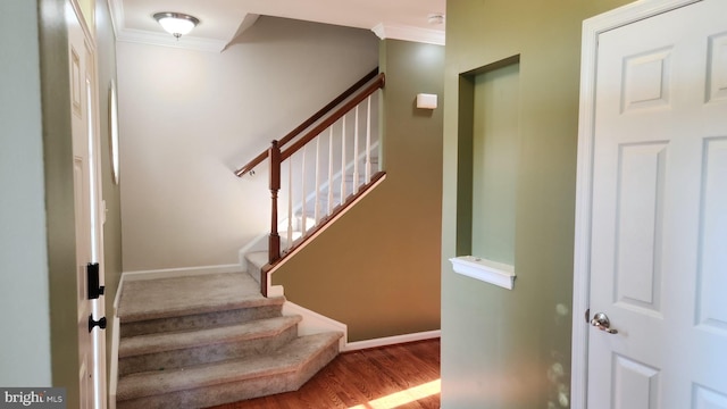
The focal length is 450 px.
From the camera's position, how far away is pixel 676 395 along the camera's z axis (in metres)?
1.41

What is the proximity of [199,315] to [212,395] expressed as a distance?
0.61 metres

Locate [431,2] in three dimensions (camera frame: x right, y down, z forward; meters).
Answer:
(0.47, -1.40, 3.08)

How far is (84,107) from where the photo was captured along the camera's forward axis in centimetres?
161

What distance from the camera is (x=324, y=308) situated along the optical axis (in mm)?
3627

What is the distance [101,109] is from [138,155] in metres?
1.75

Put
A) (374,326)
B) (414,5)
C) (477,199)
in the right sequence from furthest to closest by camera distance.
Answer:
(374,326)
(414,5)
(477,199)

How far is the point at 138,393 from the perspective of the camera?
8.69ft

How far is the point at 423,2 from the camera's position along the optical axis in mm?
3088

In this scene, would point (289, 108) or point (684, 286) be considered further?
point (289, 108)

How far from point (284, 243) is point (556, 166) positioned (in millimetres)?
2739

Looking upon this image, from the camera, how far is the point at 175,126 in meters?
4.01

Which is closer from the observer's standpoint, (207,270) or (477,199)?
(477,199)

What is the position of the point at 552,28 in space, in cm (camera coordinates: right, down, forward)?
(78, -72, 183)

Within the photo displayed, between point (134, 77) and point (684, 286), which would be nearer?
point (684, 286)

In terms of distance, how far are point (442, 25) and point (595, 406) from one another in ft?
9.44

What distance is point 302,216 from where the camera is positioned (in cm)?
356

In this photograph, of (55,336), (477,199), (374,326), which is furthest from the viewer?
(374,326)

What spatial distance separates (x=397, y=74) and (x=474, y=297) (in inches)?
83.6

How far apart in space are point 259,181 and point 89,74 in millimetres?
2498

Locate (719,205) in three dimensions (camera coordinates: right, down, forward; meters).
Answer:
(1.03, 0.00, 1.29)

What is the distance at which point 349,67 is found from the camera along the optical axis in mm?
4570

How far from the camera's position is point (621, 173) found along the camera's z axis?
1554 millimetres
